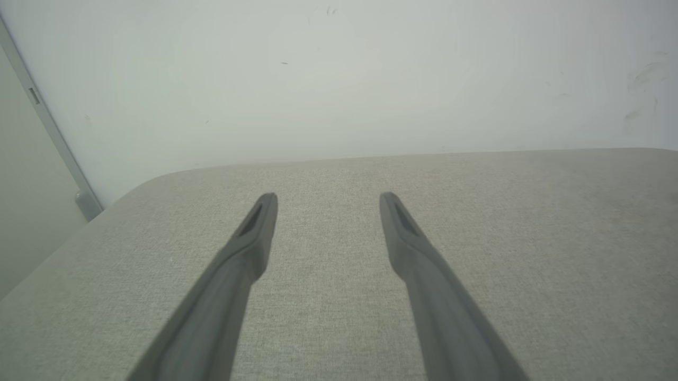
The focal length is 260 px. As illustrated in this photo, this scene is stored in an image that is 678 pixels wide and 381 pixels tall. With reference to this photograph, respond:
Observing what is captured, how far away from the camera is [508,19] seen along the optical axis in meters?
0.522

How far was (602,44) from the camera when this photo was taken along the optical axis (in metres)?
0.538

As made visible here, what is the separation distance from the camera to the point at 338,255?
0.875 feet

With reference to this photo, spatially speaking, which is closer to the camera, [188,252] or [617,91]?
[188,252]

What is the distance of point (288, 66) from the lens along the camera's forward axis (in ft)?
1.873

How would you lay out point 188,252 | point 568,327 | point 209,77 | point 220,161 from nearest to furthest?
point 568,327, point 188,252, point 209,77, point 220,161

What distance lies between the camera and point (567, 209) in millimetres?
307

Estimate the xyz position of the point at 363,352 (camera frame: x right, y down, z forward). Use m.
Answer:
(0.018, 0.127, 0.191)

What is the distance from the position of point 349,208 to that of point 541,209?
23.4 centimetres

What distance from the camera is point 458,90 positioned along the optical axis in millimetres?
591

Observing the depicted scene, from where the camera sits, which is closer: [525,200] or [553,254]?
[553,254]

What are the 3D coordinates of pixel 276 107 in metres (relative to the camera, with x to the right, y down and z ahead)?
(-0.150, -0.180, 0.614)

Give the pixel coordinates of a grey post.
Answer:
(48,127)

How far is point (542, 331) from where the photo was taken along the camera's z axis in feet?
0.635

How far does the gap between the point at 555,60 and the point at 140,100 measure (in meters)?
0.972

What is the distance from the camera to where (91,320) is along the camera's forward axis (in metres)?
0.221

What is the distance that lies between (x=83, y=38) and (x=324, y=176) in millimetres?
642

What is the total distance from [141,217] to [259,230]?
14.99 inches
